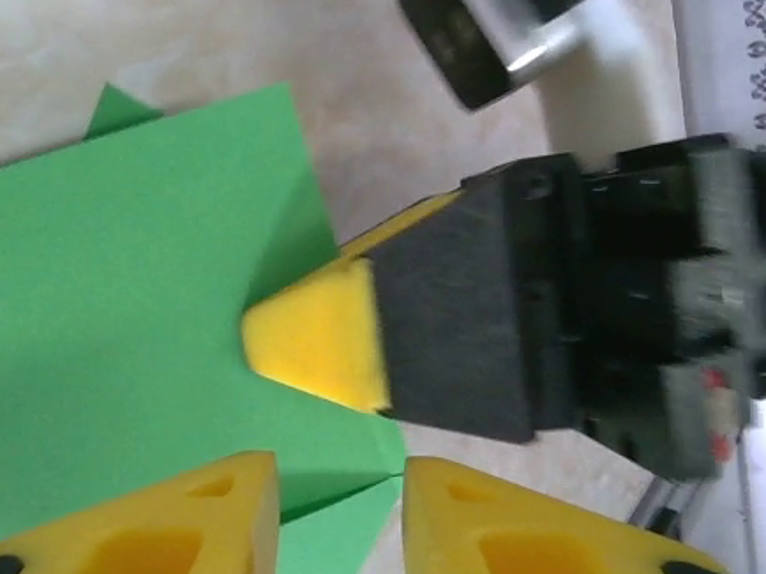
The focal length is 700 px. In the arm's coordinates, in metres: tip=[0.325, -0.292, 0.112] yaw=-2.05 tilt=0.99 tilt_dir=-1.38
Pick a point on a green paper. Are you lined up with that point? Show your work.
Green paper: at (59, 295)
Spot straight below the gripper: (35, 416)
Offset right in the picture ≈ 0.002 m
Offset up in the picture ≈ 0.026 m
Picture right, in the arm's axes = (cos(yaw), sin(yaw)) = (cos(-2.05), sin(-2.05)) = (-0.461, -0.887)
Picture up, in the arm's axes = (-sin(yaw), cos(yaw)) = (0.887, -0.461)
Move = offset right · picture right + offset up · picture up = 0.002 · (-0.461, -0.887) + 0.026 · (0.887, -0.461) = (0.022, -0.014) m
New position = tip + move = (0.325, -0.292) + (0.022, -0.014) = (0.347, -0.306) m
Length of the move = √(0.022² + (-0.014)²) = 0.026 m
Lined up (within 0.02 m)? 0.026 ≥ 0.02, so no
